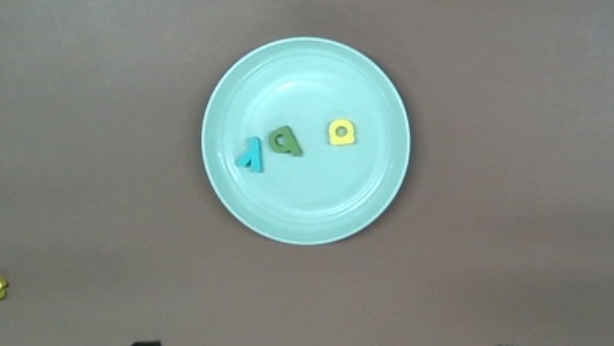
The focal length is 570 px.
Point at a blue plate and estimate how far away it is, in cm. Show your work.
Pixel: (314, 194)
Opposite edges: (201, 141), (409, 141)
Span in pixels = 409 - 201 = 208 px
Actual span ≈ 19.9 cm
Depth = focal length * actual span / span in pixels = 570 * 19.9 / 208 = 54.5 cm
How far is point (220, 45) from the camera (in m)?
0.554
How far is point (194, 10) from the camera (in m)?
0.551
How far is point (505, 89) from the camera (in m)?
0.558
